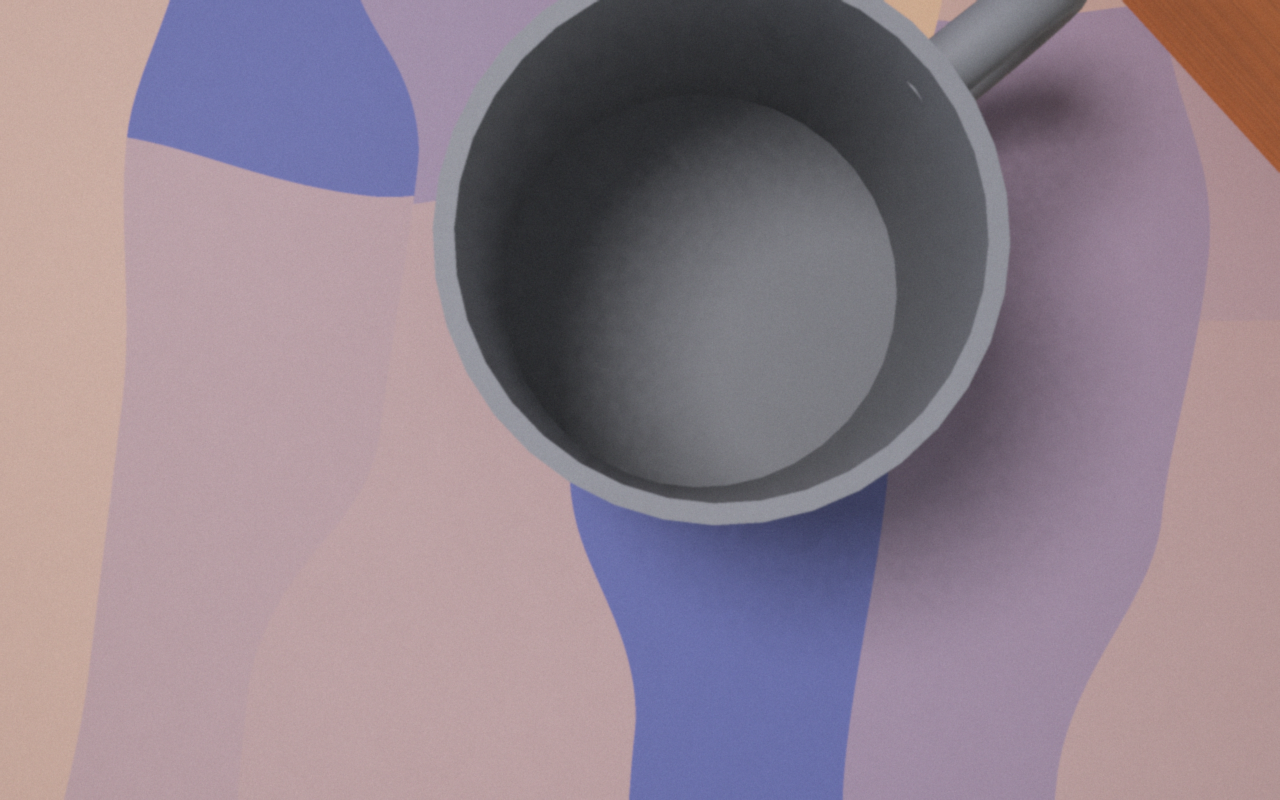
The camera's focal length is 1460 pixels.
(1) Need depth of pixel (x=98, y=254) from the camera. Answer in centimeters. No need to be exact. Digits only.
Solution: 28
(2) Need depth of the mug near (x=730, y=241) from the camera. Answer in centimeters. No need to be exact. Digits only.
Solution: 28
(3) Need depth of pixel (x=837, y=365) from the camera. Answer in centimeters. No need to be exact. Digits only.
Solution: 28
